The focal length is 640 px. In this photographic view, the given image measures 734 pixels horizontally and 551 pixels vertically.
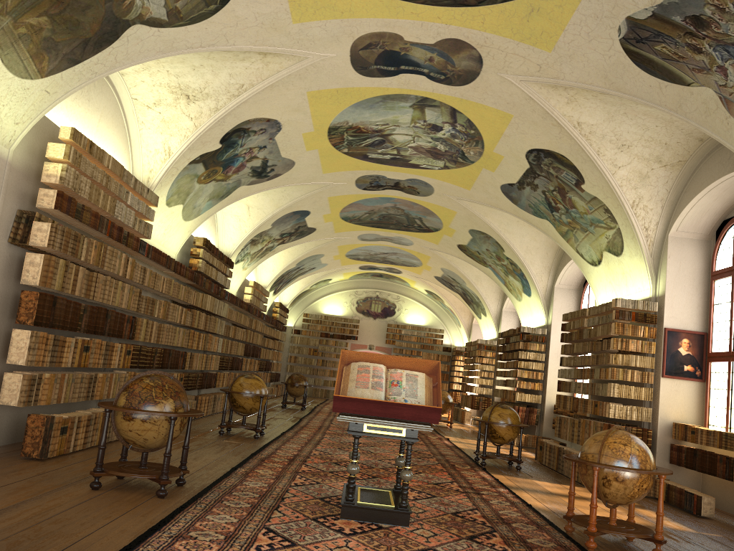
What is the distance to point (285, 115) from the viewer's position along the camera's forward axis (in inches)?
543

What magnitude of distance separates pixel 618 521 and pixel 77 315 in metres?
8.49

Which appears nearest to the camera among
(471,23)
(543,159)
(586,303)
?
(471,23)

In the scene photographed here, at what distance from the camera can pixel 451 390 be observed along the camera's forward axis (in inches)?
1499

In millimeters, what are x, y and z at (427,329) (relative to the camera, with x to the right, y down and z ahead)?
(3595, 2457, 37718)

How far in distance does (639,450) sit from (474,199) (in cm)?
1196

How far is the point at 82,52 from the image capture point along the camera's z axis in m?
8.80

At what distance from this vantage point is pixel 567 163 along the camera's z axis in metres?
13.5

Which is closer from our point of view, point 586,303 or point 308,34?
point 308,34

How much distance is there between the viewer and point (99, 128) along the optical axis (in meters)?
11.6

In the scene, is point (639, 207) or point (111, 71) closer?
point (111, 71)

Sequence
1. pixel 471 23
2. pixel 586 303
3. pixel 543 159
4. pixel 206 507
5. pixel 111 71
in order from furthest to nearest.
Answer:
pixel 586 303
pixel 543 159
pixel 471 23
pixel 111 71
pixel 206 507

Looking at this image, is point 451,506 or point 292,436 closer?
point 451,506

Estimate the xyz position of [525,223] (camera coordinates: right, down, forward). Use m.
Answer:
(4.88, -1.99, 19.52)

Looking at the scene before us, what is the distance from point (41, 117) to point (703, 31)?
9079 millimetres

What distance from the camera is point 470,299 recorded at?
3104cm

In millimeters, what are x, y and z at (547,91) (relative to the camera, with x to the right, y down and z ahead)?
(3286, -3583, 11583)

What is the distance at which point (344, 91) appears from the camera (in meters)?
13.1

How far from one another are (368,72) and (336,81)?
711 millimetres

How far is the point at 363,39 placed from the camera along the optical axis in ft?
36.4

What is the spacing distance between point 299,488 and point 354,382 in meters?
2.35

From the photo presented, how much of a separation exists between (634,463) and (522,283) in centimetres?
1503

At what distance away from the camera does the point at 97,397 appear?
11320 mm
